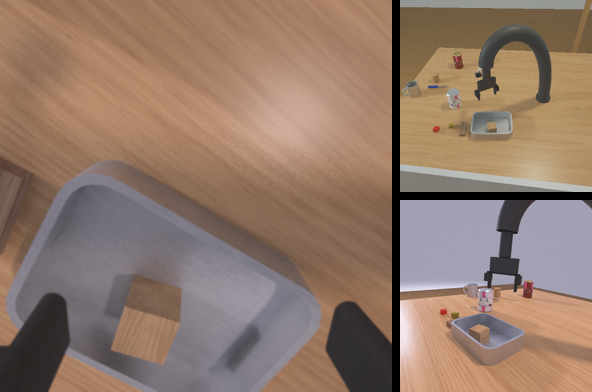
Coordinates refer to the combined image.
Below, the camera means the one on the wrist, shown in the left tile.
Q1. What distance separates the cube at (149, 320) from the camera? Answer in a sentence.
A1. Its depth is about 226mm.

Q2. How far off is the cube at (149, 320) from point (88, 279)? Tell me briefly.
A2. About 75mm apart.

Q3. Is point (391, 33) or is the tray at (216, 289) the farther one from the camera? Answer in a sentence.
A3. The tray at (216, 289) is further.

Q4. Distance of point (110, 330) from the lens? Tell me briefly.
A4. 273mm from the camera.

